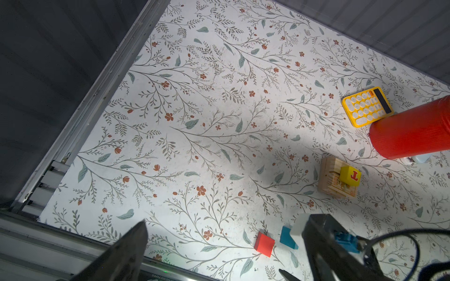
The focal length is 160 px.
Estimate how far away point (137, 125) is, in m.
0.331
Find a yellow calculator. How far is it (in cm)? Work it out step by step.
Position in the image: (366, 105)
Edge pixels: (361, 91), (373, 121)
Size in pixels = √((373 - 361)² + (121 - 91)²) = 32 px
Real size ≈ 8.5 cm
Depth = focal length · real size / size in pixels = 160 · 8.5 / 32 = 42.5 cm
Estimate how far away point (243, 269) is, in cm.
30.0
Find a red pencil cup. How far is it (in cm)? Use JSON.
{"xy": [411, 131], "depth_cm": 35.1}
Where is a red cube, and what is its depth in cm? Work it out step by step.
Position in the image: (264, 243)
Edge pixels: (256, 240), (272, 248)
Size in pixels = √((272 - 256)² + (248 - 240)²) = 18 px
Real size ≈ 3.4 cm
Depth = focal length · real size / size in pixels = 160 · 3.4 / 18 = 30.2 cm
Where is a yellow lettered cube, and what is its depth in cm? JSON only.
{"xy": [350, 175], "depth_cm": 32.1}
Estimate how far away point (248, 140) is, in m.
0.368
